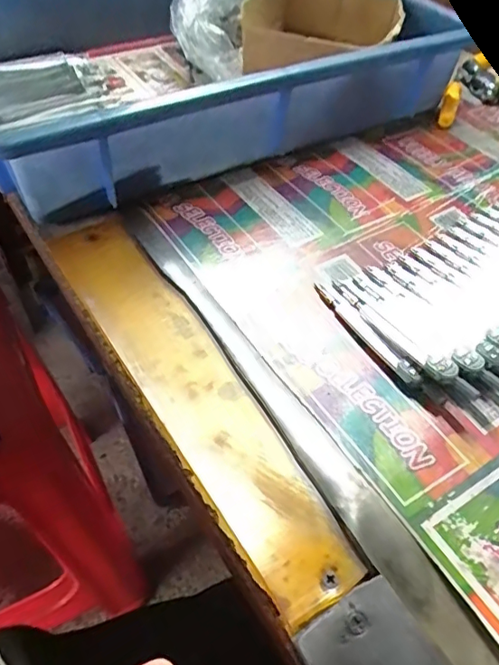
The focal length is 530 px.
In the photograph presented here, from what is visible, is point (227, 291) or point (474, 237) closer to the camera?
point (227, 291)

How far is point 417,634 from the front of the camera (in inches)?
8.48

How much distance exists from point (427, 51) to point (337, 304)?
0.833 feet

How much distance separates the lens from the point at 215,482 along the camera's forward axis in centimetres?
26.5

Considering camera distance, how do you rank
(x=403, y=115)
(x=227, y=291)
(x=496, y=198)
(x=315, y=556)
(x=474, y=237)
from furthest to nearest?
(x=403, y=115)
(x=496, y=198)
(x=474, y=237)
(x=227, y=291)
(x=315, y=556)

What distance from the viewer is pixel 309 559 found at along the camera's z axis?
0.241m

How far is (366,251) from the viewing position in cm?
38.2

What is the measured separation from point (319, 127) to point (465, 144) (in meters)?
0.143

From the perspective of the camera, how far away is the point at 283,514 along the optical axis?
0.832 ft

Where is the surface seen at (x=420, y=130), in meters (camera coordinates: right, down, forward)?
(0.158, -0.187, 0.491)

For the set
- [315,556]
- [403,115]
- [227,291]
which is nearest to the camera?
[315,556]

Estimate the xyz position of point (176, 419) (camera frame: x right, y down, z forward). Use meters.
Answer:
(-0.039, 0.047, 0.284)

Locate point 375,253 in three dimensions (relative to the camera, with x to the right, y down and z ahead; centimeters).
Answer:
(9.0, -5.7, 38.1)

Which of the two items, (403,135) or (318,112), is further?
(403,135)

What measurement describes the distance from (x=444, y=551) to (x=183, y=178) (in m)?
0.309

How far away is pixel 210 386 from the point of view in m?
0.302

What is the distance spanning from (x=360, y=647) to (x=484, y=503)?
0.097 meters

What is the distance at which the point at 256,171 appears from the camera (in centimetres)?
43.6

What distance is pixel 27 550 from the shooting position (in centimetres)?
89.7

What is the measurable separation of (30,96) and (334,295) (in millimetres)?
316

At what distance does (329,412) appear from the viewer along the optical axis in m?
0.290

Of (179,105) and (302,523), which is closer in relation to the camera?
(302,523)

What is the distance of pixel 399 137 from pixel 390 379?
0.890 ft
